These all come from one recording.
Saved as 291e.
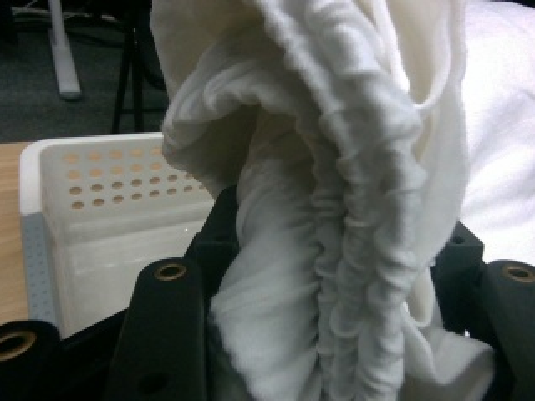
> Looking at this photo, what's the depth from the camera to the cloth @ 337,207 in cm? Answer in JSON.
{"estimate_cm": 6.5}
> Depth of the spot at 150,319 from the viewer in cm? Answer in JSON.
{"estimate_cm": 6.2}
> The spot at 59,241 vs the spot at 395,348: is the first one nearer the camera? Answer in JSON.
{"estimate": false}
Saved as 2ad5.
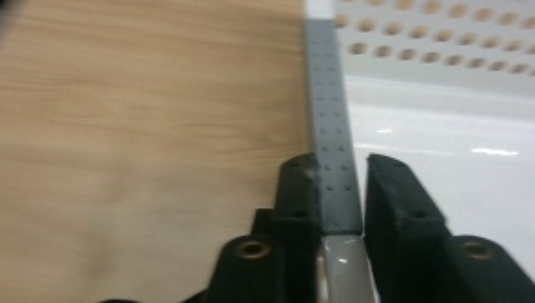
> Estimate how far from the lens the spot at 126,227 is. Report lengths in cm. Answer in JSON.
{"estimate_cm": 17.5}
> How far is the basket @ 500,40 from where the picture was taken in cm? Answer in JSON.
{"estimate_cm": 20.8}
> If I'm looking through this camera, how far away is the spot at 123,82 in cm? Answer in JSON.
{"estimate_cm": 21.9}
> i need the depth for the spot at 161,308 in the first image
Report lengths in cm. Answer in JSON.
{"estimate_cm": 6.5}
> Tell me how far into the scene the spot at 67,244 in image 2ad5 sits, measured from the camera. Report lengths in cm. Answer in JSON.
{"estimate_cm": 16.9}
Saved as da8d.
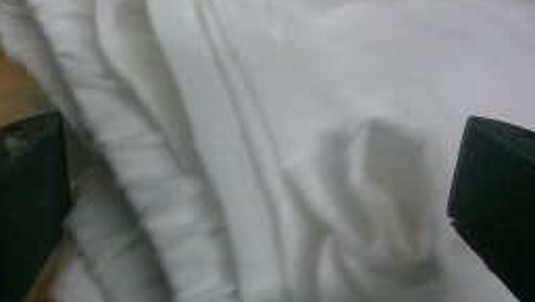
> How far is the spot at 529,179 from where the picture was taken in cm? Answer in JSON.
{"estimate_cm": 8.4}
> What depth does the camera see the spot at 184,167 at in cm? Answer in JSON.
{"estimate_cm": 9.7}
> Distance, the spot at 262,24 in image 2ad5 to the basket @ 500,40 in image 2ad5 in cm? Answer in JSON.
{"estimate_cm": 14.1}
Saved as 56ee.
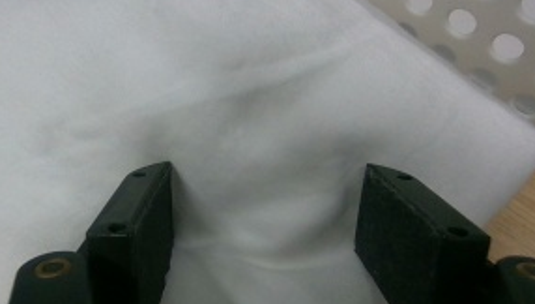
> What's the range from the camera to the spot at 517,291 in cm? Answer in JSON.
{"estimate_cm": 6.5}
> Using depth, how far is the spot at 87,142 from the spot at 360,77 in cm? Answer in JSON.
{"estimate_cm": 9.5}
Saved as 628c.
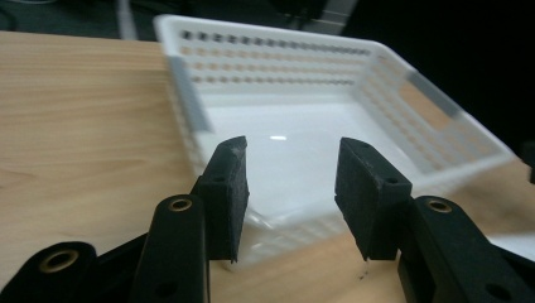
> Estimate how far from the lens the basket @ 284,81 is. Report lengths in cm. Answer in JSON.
{"estimate_cm": 34.0}
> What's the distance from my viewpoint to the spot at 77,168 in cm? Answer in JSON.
{"estimate_cm": 20.4}
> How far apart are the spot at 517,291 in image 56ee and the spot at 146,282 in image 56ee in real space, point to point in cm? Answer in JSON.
{"estimate_cm": 6.3}
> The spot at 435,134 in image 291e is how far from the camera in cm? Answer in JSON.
{"estimate_cm": 6.2}
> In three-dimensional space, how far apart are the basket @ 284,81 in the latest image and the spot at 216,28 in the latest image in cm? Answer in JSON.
{"estimate_cm": 11.1}
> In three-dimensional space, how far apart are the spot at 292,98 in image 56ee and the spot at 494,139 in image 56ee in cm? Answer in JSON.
{"estimate_cm": 5.6}
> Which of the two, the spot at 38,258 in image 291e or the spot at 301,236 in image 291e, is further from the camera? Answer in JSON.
{"estimate": "spot at 38,258 in image 291e"}
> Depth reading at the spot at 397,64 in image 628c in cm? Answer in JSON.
{"estimate_cm": 34.4}
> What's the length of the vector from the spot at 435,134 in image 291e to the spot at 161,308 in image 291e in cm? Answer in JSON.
{"estimate_cm": 5.7}
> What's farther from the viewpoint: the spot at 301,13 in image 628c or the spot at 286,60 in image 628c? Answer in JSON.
{"estimate": "spot at 301,13 in image 628c"}
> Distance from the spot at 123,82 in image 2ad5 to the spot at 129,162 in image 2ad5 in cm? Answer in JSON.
{"estimate_cm": 5.0}
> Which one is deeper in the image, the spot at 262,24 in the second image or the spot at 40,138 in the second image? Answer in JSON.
{"estimate": "spot at 262,24 in the second image"}
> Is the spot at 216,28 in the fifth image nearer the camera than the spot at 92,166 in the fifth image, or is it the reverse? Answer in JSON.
{"estimate": "spot at 92,166 in the fifth image"}
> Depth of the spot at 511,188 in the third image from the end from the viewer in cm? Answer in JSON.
{"estimate_cm": 8.7}
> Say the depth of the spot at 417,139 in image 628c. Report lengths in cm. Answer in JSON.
{"estimate_cm": 33.2}
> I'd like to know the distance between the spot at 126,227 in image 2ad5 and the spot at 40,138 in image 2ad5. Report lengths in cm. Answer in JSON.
{"estimate_cm": 6.3}
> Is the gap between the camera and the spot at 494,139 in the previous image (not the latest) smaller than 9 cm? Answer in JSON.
{"estimate": false}
